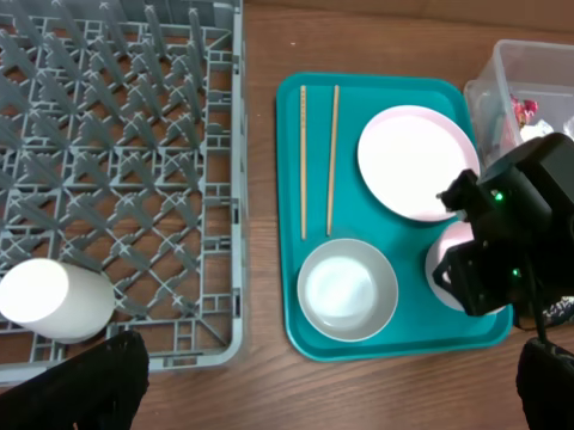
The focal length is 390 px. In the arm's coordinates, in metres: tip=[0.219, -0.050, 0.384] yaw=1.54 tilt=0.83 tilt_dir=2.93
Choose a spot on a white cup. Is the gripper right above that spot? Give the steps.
White cup: pixel (55, 300)
Going straight down, the gripper lands at: (266, 358)
Offset right in the image ≈ -0.188 m
Offset up in the image ≈ 0.043 m
Image right, in the arm's axes = (cos(yaw), sin(yaw)) = (cos(1.54), sin(1.54)) = (0.031, 1.000)
Image up, in the arm's axes = (-sin(yaw), cos(yaw)) = (-1.000, 0.031)
Move = offset right · image right + offset up · image up = -0.188 · (0.031, 1.000) + 0.043 · (-1.000, 0.031) = (-0.049, -0.187) m
New position = tip + move = (0.219, -0.050) + (-0.049, -0.187) = (0.170, -0.237) m
Length of the move = √((-0.049)² + (-0.187)²) = 0.193 m
Lined up (within 0.02 m)? 0.193 ≥ 0.02, so no
